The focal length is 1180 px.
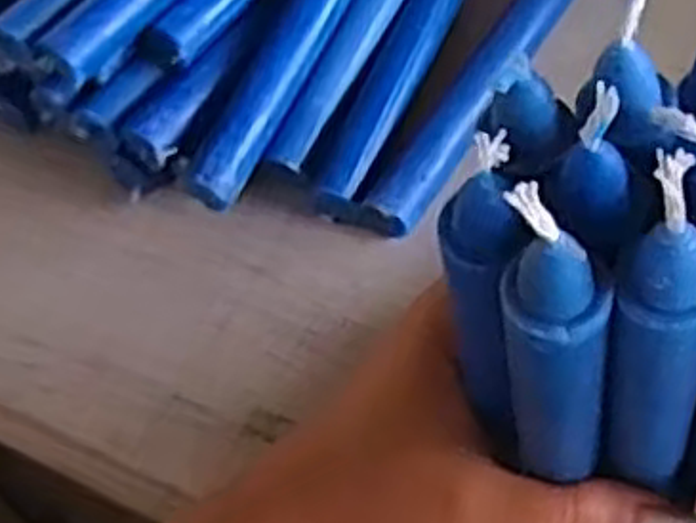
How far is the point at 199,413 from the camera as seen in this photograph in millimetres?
461

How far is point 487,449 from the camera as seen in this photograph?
32.1cm

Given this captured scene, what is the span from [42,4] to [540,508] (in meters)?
0.291

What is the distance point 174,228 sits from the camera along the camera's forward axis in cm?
50.6

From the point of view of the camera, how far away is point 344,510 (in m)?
0.341

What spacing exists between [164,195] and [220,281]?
0.053m

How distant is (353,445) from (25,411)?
18.3 centimetres

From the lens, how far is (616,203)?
9.29 inches

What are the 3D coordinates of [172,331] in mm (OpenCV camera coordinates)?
(-66, 26, 477)

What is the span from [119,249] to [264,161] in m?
0.068

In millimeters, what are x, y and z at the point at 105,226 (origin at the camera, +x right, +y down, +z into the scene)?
(-98, -16, 514)

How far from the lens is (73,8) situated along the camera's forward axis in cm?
47.8

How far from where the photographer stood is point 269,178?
0.502m

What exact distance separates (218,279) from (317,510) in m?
0.163

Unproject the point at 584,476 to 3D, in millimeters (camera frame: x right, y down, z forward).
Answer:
(62, 57, 310)

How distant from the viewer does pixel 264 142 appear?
0.490 m

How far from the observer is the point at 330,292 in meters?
0.480

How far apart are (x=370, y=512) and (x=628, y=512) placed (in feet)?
0.240
